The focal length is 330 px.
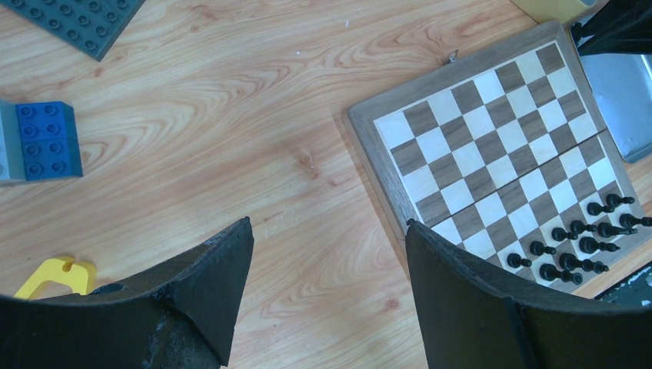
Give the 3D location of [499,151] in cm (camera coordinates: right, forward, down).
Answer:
(18.1, 35.8, -3.9)

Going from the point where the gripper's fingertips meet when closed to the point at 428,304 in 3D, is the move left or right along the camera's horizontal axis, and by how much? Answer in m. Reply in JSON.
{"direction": "right", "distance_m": 0.035}

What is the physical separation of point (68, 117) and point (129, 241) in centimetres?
12.0

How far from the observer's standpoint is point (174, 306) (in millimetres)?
74

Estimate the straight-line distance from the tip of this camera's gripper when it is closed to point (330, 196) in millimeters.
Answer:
192

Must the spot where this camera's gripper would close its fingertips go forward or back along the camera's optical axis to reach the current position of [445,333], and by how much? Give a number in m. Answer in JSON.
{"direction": "back", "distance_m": 0.051}

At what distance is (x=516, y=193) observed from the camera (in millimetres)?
359

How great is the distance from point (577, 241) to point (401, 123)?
24.7 cm

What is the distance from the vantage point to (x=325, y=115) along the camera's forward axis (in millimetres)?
345

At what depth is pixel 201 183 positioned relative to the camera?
31.6 cm

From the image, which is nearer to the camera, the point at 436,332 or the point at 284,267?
the point at 436,332

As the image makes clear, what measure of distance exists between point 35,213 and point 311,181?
244 millimetres

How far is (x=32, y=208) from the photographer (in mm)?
285

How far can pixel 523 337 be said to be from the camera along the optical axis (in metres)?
0.060

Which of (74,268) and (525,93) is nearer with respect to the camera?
(74,268)

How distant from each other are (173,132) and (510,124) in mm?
351

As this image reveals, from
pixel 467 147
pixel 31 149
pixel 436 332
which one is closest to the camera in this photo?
pixel 436 332

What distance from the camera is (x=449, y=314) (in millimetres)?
96

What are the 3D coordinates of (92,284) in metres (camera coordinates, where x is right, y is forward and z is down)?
(-0.210, 0.288, 0.085)

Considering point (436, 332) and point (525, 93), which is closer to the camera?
point (436, 332)

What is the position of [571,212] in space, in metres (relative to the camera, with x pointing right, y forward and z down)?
(0.272, 0.373, 0.028)

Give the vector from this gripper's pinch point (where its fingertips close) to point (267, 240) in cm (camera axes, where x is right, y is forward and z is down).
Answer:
(-6.1, 17.6, 3.4)

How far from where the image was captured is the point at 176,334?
0.076 metres

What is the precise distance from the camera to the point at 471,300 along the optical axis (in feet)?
0.266

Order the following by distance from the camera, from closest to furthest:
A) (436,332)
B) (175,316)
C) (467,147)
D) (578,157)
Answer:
(175,316), (436,332), (467,147), (578,157)

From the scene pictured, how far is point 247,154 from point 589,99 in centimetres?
39.9

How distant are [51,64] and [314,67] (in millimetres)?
239
